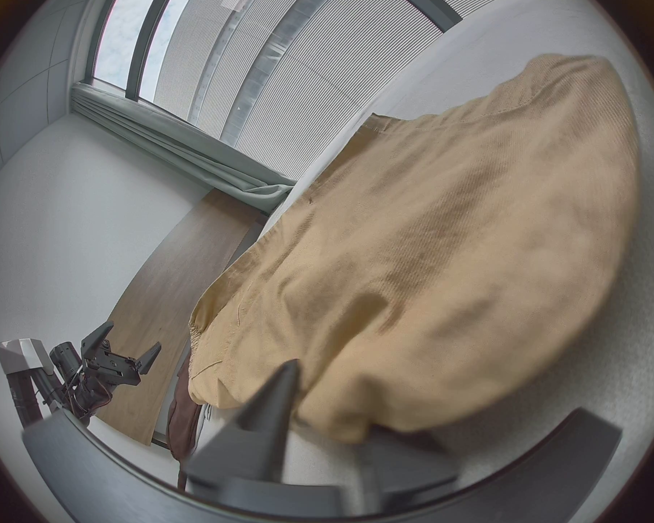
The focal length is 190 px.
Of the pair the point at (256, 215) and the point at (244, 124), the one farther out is the point at (256, 215).
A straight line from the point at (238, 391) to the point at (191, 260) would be 1008 mm long.
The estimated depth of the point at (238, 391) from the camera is 108 mm.
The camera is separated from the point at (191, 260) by 863 mm.
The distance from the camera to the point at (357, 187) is 154 mm.
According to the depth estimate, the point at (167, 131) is 797 mm from the camera.
